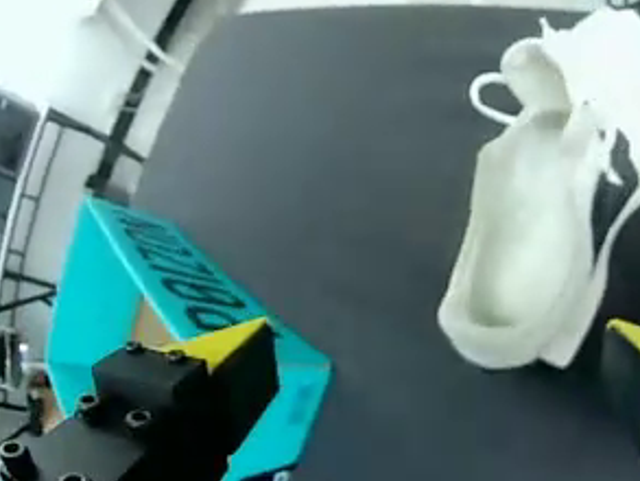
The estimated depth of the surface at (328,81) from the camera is 54.3 centimeters.
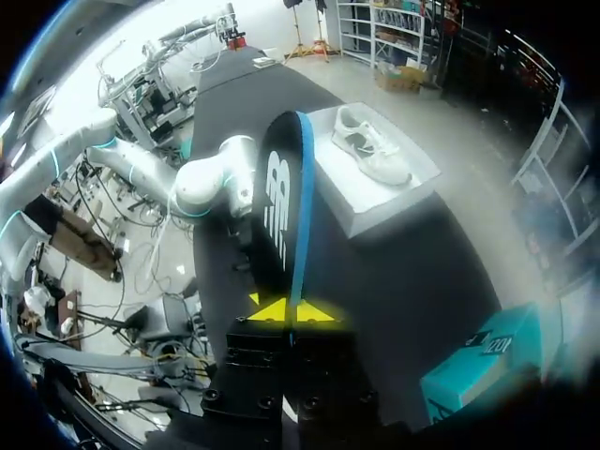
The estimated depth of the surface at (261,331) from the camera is 7.6 centimeters.
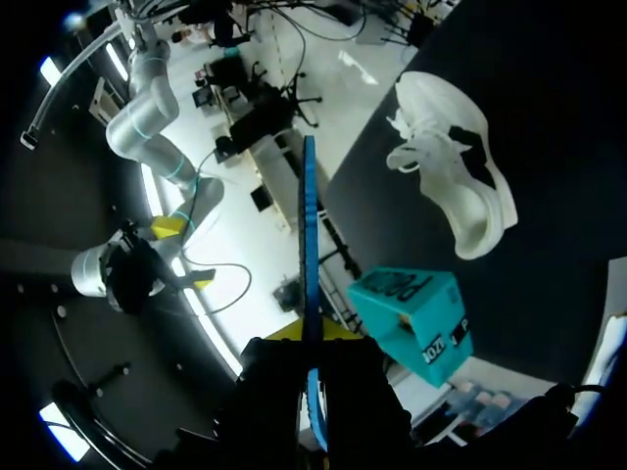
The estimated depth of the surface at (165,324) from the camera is 236.7 centimeters.
